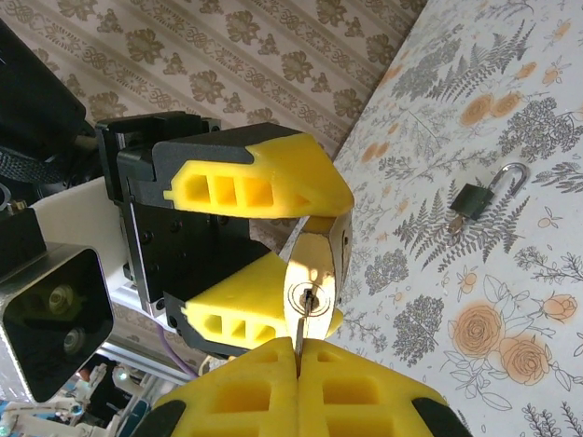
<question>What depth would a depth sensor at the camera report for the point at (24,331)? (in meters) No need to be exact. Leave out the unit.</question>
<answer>0.11</answer>
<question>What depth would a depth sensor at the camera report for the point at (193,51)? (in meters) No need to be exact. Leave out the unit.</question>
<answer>0.72</answer>
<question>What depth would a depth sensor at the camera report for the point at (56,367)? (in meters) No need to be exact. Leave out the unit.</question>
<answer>0.12</answer>
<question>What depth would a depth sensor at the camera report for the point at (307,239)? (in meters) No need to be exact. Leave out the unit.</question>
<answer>0.11</answer>
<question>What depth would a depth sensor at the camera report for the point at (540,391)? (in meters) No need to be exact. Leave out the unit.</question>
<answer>0.20</answer>
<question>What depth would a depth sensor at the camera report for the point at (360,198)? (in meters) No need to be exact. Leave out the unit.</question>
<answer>0.54</answer>
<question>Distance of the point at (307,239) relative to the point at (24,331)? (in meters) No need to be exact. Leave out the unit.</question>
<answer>0.09</answer>
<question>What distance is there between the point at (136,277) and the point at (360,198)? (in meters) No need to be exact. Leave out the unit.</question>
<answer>0.42</answer>
